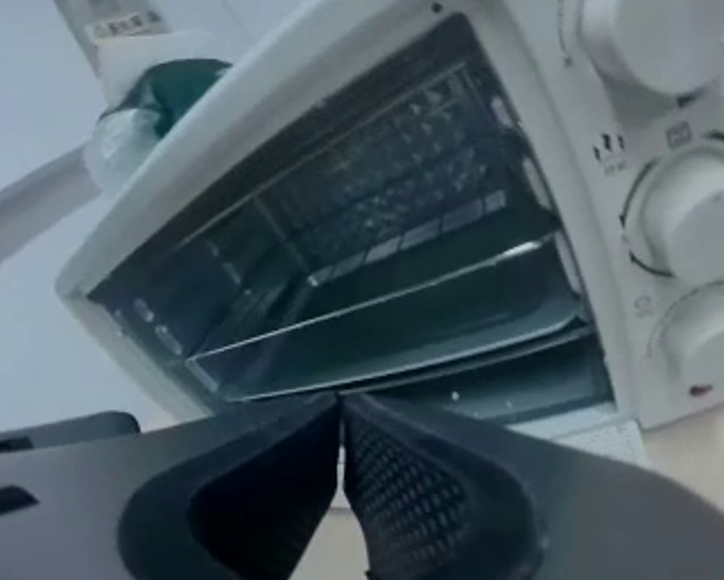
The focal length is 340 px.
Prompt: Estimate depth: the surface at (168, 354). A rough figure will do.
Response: 28 cm

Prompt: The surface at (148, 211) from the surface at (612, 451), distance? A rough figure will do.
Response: 27 cm

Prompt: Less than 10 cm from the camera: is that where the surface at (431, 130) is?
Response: nope

